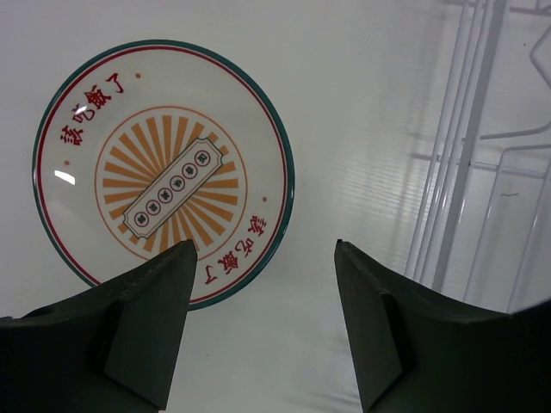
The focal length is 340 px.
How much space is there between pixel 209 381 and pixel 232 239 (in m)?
0.13

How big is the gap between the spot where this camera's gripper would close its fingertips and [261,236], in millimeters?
103

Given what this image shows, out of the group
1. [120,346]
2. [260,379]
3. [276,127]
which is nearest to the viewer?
[120,346]

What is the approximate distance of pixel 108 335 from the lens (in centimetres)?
7.5

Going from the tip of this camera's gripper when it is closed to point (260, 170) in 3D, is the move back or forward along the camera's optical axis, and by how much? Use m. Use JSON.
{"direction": "forward", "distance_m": 0.103}

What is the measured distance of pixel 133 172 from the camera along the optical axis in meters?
0.27

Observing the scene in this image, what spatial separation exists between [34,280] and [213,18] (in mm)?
265

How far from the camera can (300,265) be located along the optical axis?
0.872 ft

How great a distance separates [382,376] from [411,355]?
21 mm

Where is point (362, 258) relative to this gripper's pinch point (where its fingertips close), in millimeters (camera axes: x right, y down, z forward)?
(36, -1, -33)

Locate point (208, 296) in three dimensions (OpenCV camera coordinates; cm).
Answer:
(-5.3, 6.8, 25.6)

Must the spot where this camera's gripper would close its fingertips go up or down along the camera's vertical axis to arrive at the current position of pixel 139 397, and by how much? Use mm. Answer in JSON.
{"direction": "down", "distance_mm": 33}

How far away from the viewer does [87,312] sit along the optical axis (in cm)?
7.2

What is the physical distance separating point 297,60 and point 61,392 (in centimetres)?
24.2

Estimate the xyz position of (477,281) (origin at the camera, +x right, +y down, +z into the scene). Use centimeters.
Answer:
(15.1, 5.7, 25.4)

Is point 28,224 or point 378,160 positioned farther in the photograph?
point 28,224

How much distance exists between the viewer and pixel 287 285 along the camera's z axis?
26.8 cm

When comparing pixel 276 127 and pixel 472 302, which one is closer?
pixel 276 127

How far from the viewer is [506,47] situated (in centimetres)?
23.6

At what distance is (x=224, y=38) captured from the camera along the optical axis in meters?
0.25

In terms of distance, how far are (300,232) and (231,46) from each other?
0.495 ft

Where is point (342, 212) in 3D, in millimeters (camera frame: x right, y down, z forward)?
(49, 4, 258)

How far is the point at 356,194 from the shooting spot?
256mm

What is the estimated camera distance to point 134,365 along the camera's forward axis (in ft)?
0.29

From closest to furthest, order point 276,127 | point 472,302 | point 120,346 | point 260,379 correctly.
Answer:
point 120,346 < point 276,127 < point 472,302 < point 260,379

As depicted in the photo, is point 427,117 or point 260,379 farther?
point 260,379

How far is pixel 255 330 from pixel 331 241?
96 mm
